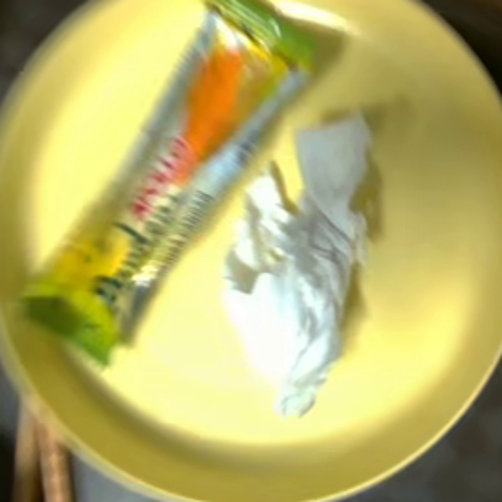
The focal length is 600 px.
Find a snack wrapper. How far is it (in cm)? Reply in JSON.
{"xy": [248, 63], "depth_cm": 20.5}
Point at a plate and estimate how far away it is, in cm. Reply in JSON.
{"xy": [167, 416], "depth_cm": 21.0}
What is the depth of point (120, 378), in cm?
21.4
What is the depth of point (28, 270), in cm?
21.6
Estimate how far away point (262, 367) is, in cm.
20.1
